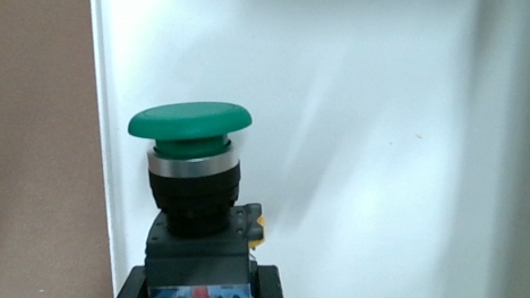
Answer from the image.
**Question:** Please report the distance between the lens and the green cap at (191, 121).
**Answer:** Around 13.2 cm

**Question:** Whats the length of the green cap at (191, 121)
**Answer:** Around 3.5 cm

